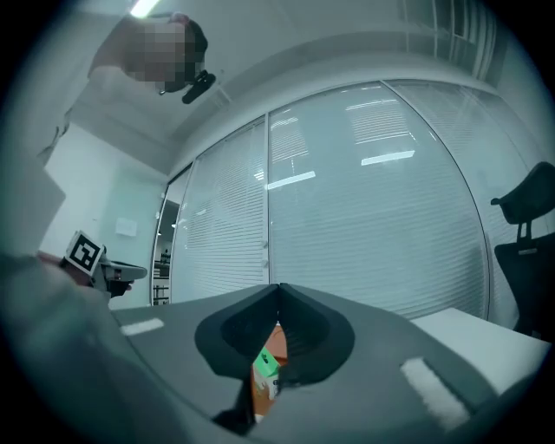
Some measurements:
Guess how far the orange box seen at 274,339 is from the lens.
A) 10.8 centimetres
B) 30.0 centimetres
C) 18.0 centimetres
B)
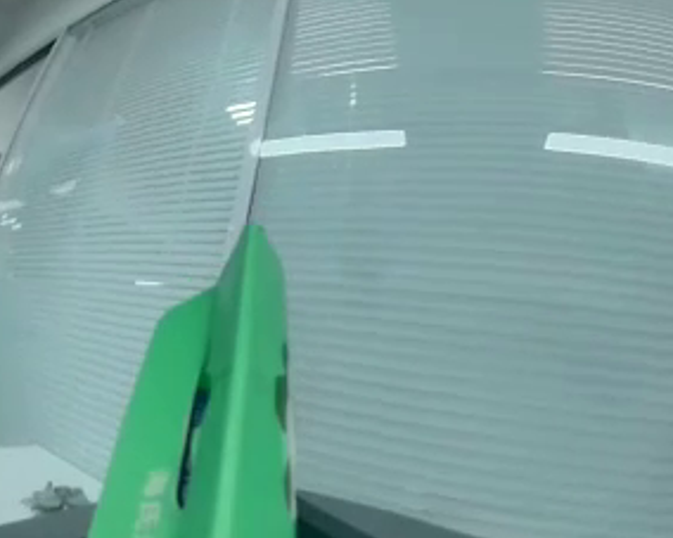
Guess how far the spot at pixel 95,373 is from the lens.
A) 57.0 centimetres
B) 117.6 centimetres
A)
